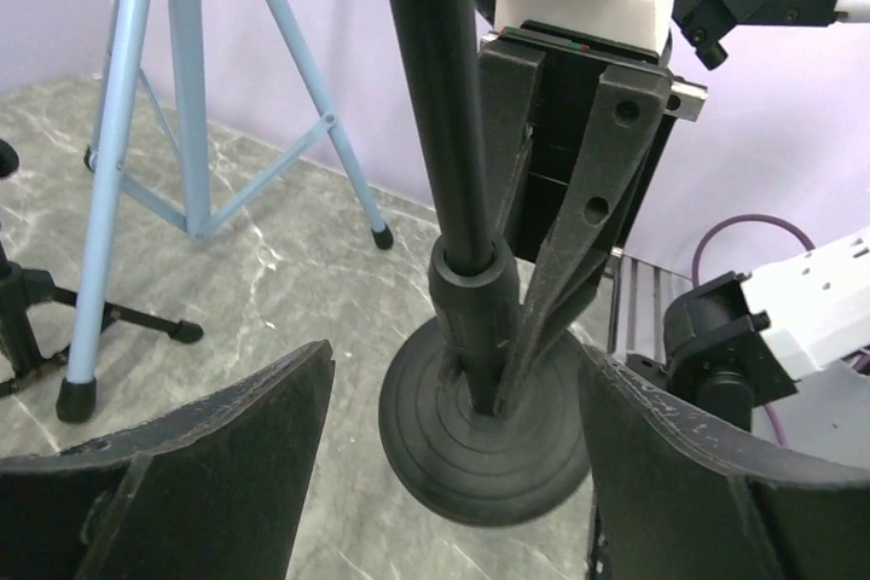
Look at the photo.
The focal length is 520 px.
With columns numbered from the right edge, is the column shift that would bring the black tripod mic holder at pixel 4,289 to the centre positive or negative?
negative
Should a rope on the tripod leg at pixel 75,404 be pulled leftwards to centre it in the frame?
no
